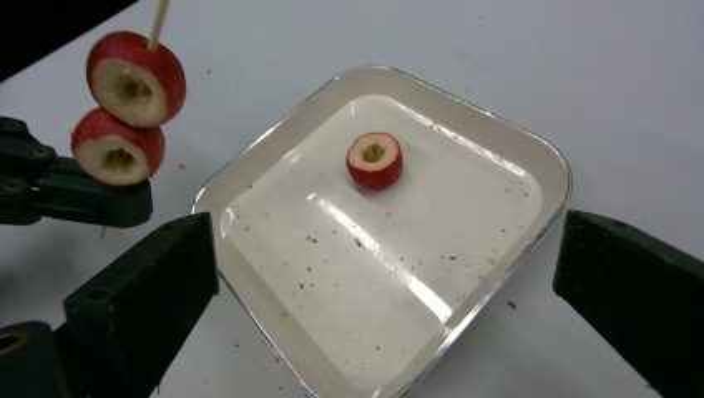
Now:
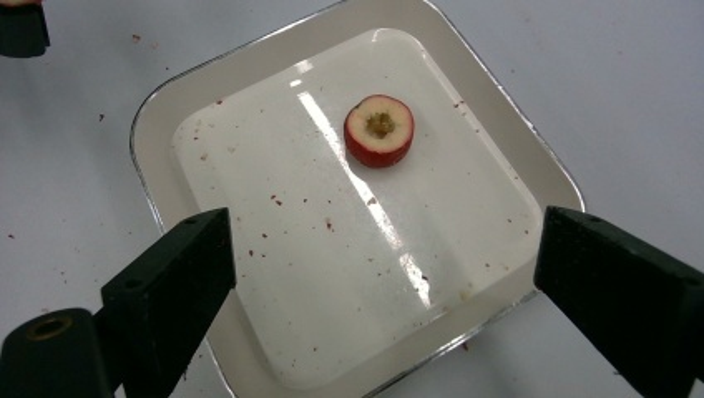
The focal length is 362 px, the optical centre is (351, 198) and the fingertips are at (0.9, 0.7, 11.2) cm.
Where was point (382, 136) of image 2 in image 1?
[377, 160]
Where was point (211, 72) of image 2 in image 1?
[237, 166]
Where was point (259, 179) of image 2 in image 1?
[294, 229]
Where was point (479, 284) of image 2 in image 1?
[502, 248]
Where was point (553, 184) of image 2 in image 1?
[529, 150]
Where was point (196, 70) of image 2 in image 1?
[225, 168]
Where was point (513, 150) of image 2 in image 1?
[486, 138]
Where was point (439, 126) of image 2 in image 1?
[422, 145]
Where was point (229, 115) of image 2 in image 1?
[260, 192]
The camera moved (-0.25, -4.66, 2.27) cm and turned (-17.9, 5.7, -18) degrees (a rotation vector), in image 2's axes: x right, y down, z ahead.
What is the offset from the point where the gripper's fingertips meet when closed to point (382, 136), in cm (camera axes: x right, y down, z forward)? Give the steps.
Match in image 1: (377, 160)
Lens distortion: small
Corrected for the turn = (377, 160) rotated by (17.9, -5.7, 18) degrees = (372, 45)
Parallax in y = 45 - 136 = -91 px
Pixels from centre = 45 - 198 = -153 px
Depth = (focal length × move down - pixels from centre × move ahead) / parallax = (362 × (-4.66) - (-153) × 2.27) / (-91) = (-1686.92 - (-347.31)) / (-91) = -1339.61 / (-91) = 14.7 cm
Right of the camera = (x - centre x) × depth / focal length = (382 - 351) × 14.7 / 362 = 1.3 cm
Down from the camera = (y - centre y) × depth / focal length = (136 - 198) × 14.7 / 362 = -2.5 cm
From the fingertips = (right, down, depth) - fingertips = (1.3, -2.5, 14.7) - (0.9, 0.7, 11.2) = (0.4, -3.2, 3.5) cm
If I closed now, would that point be between the fingertips? no
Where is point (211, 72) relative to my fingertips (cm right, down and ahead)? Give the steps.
Match in image 1: (237, 166)
Lens distortion: small
Corrected for the turn = (237, 166) rotated by (17.9, -5.7, 18) degrees = (220, -3)
Parallax in y = -3 - 72 = -75 px
Pixels from centre = -3 - 198 = -201 px
Depth = (focal length × move down - pixels from centre × move ahead) / parallax = (362 × (-4.66) - (-201) × 2.27) / (-75) = (-1686.92 - (-456.27)) / (-75) = -1230.65 / (-75) = 16.4 cm
Right of the camera = (x - centre x) × depth / focal length = (211 - 351) × 16.4 / 362 = -6.3 cm
Down from the camera = (y - centre y) × depth / focal length = (72 - 198) × 16.4 / 362 = -5.7 cm
From the fingertips = (right, down, depth) - fingertips = (-6.3, -5.7, 16.4) - (0.9, 0.7, 11.2) = (-7.2, -6.4, 5.2) cm
If I closed now, would that point be between the fingertips? no
